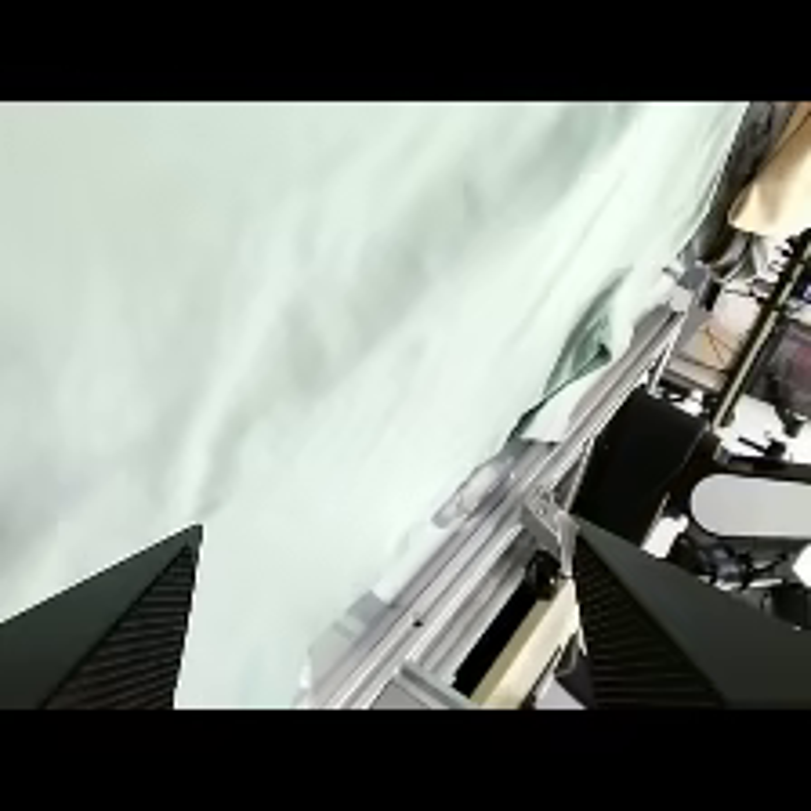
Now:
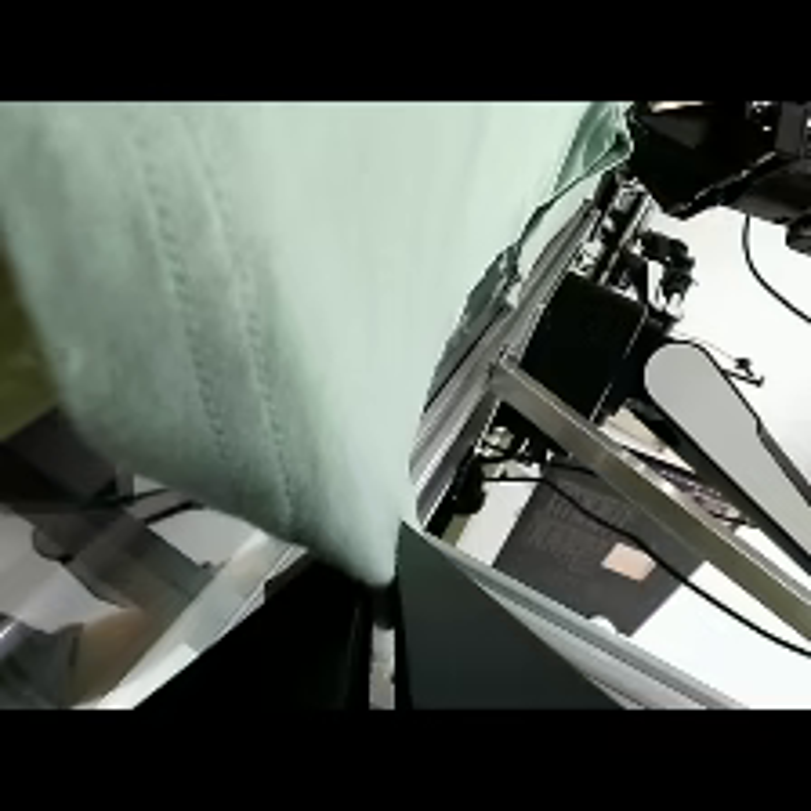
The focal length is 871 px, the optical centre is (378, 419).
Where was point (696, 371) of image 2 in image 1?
[726, 489]
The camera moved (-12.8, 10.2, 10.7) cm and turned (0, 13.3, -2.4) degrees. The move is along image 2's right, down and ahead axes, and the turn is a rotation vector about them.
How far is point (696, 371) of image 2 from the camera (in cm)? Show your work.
In image 1: (726, 489)
Lens distortion: small
Without the rotation = (726, 489) rotated by (0, -13.3, 2.4) degrees = (505, 494)
Parallax in x = 505 − 696 = -191 px
Pixels from centre = 505 − 378 = 127 px
Depth = (focal length × move right − pixels from centre × move ahead) / parallax = (871 × (-12.8) − 127 × 10.7) / (-191) = (-11148.8 − 1358.9) / (-191) = -12507.7 / (-191) = 65.5 cm
